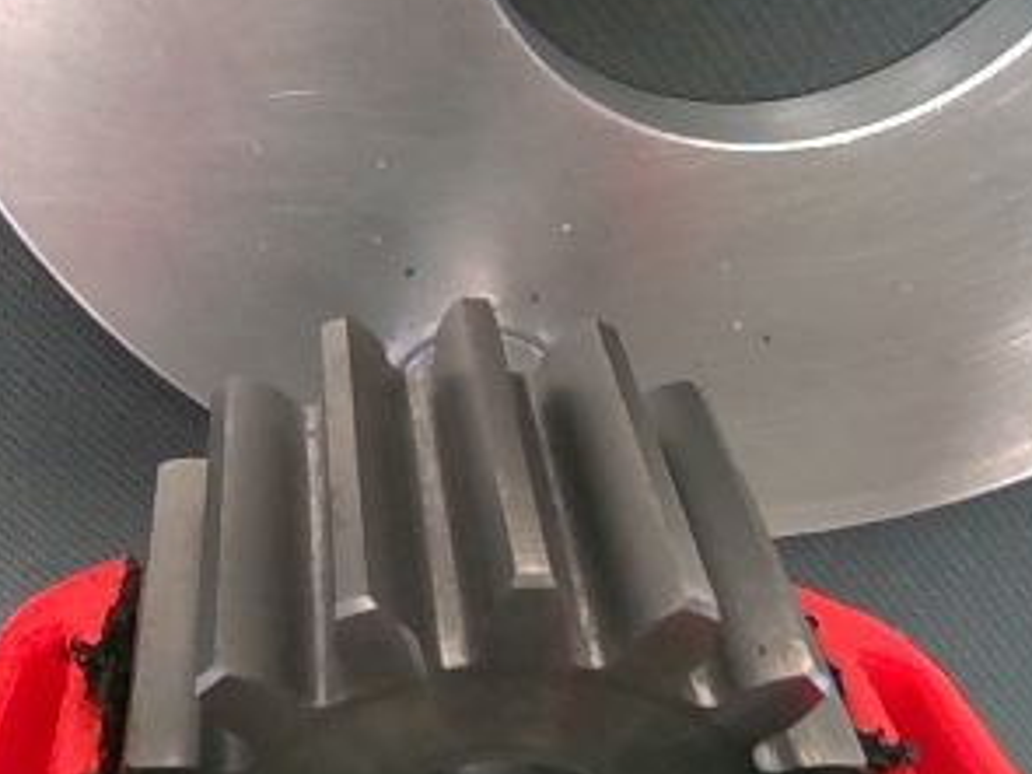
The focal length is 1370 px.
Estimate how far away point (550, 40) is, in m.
0.110
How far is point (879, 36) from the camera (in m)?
0.110
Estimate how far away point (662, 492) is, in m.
0.076
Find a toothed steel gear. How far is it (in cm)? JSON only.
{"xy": [488, 726], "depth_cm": 7.3}
